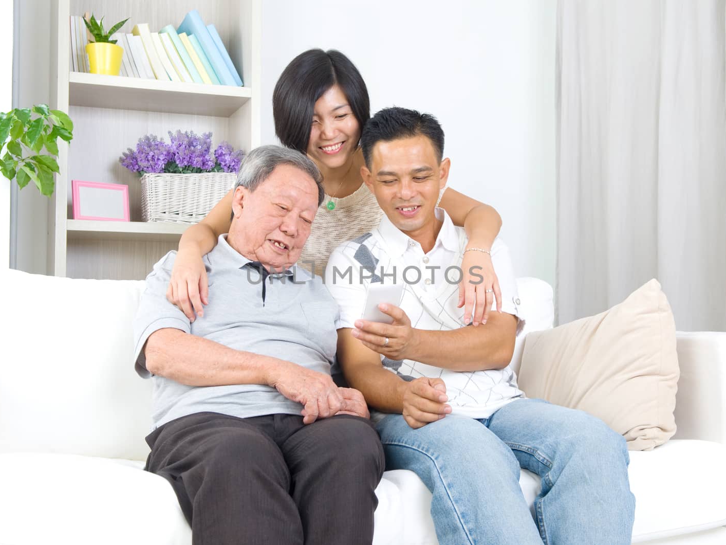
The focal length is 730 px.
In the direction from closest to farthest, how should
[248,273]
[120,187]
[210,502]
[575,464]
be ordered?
[210,502], [575,464], [248,273], [120,187]

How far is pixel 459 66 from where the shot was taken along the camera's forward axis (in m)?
3.32

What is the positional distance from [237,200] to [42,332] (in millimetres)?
496

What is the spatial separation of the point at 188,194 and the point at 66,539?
1640 millimetres

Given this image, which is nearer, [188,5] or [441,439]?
[441,439]

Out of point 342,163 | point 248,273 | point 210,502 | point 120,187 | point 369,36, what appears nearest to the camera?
point 210,502

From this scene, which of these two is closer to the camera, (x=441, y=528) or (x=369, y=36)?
(x=441, y=528)

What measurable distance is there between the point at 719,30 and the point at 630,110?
1.51 ft

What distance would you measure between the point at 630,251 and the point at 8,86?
7.67ft

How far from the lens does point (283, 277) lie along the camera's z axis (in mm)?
1587

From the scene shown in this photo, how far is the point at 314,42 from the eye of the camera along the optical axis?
3.09 metres

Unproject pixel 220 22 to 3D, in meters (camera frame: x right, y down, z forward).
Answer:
(-0.59, -1.03, 3.01)

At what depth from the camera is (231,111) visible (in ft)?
9.48

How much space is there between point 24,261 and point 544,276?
88.4 inches

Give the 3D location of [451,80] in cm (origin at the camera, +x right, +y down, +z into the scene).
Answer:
(40, -87, 331)

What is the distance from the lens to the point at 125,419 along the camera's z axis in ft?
5.16

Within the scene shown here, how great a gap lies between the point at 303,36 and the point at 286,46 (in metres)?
0.09

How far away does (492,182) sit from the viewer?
11.1ft

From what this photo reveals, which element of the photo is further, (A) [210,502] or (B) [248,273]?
(B) [248,273]

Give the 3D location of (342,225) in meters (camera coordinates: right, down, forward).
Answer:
(-0.06, -0.13, 1.98)

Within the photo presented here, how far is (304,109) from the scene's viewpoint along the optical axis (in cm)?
185

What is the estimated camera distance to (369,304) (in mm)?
1334

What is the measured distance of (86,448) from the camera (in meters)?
1.53
